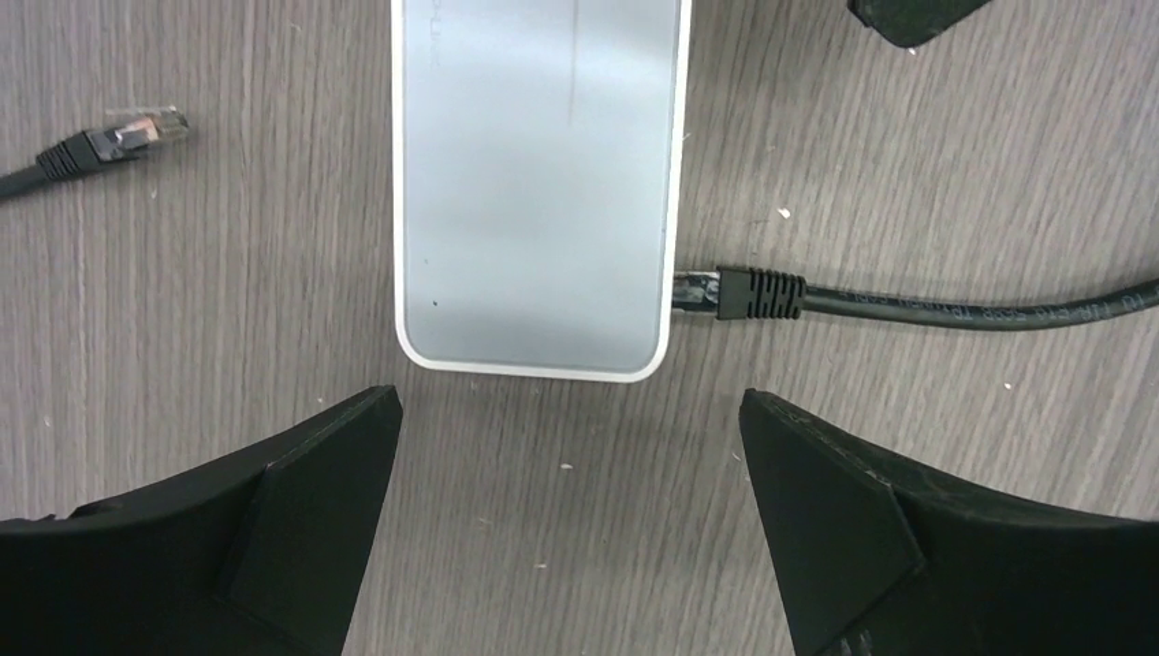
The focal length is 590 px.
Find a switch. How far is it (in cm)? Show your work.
Pixel: (533, 176)
Edges: (394, 192), (678, 192)
Size in pixels = 678 - 394 = 284 px
Actual size ≈ 6.8 cm
Distance = focal length * actual size / size in pixels = 590 * 6.8 / 284 = 14.1 cm
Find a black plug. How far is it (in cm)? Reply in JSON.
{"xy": [745, 293], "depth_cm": 14.8}
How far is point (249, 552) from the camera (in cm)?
8.3
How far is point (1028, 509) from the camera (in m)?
0.073
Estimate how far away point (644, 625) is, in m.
0.185
